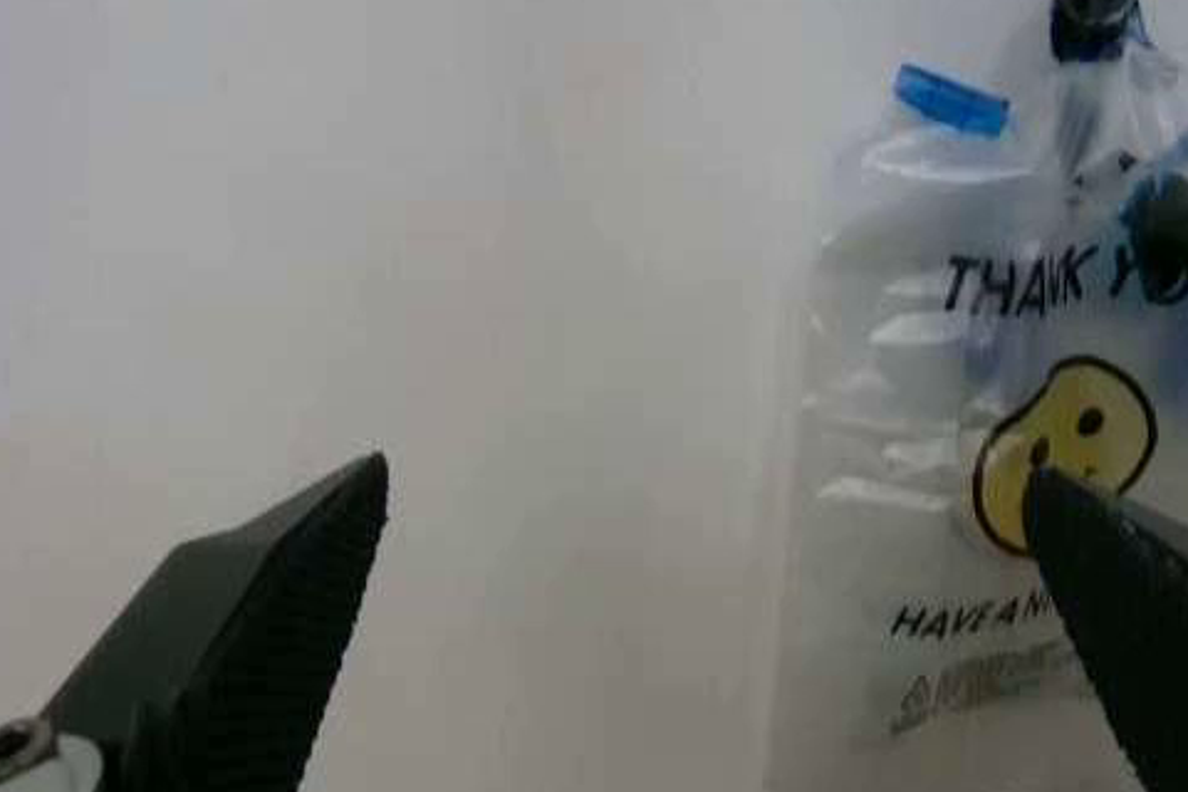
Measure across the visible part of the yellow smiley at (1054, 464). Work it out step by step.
Real span ≈ 12.2 cm
Endpoints: (986, 533), (1135, 384)
Apparent span = √((1135 − 986)² + (533 − 384)²) = 211 px
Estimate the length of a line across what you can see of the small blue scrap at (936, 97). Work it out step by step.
Real span ≈ 6.5 cm
Endpoints: (897, 83), (1006, 123)
Apparent span = √((1006 − 897)² + (123 − 83)²) = 116 px
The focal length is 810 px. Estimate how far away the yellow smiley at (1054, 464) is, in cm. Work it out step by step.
Distance from the camera = focal length × real span / apparent span = 810 × 12.2 / 211 = 46.8 cm
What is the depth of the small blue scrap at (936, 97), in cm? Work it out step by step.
Distance from the camera = focal length × real span / apparent span = 810 × 6.5 / 116 = 45.4 cm
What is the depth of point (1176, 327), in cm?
48.5
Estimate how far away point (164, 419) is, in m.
0.48
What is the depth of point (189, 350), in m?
0.48
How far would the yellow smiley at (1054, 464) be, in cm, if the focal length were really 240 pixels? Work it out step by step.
Distance from the camera = focal length × real span / apparent span = 240 × 12.2 / 211 = 13.9 cm
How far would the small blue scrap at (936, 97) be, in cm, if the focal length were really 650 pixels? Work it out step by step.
Distance from the camera = focal length × real span / apparent span = 650 × 6.5 / 116 = 36.4 cm
